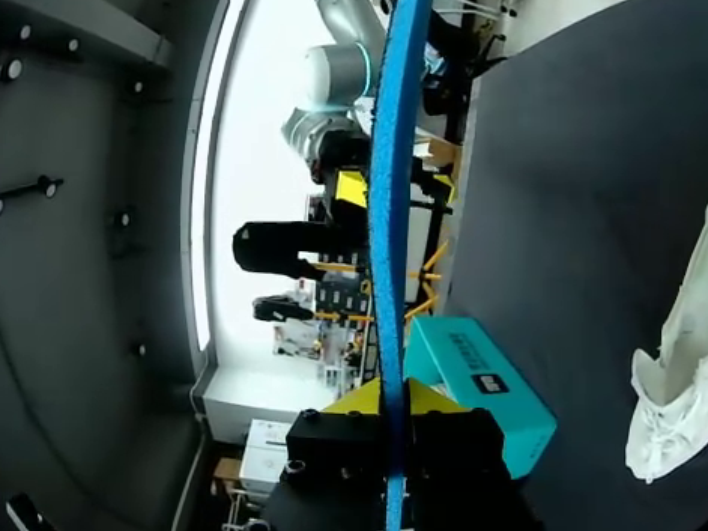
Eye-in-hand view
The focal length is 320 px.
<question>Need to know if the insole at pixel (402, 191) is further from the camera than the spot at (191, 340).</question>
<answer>no</answer>
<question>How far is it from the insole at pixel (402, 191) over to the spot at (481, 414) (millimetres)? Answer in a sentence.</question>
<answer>The distance from the insole at pixel (402, 191) to the spot at (481, 414) is 69 millimetres.</answer>
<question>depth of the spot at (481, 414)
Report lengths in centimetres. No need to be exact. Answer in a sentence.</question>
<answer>Measured from the camera, the spot at (481, 414) is 8 centimetres away.</answer>
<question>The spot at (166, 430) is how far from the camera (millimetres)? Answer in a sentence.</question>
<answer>From the viewpoint of this photo, the spot at (166, 430) is 2861 millimetres away.</answer>
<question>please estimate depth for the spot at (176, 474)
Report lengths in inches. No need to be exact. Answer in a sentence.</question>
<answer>From the viewpoint of this photo, the spot at (176, 474) is 104 inches away.</answer>
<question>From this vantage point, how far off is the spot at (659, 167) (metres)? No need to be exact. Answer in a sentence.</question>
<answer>Seen from the camera, the spot at (659, 167) lies at a depth of 0.23 metres.</answer>
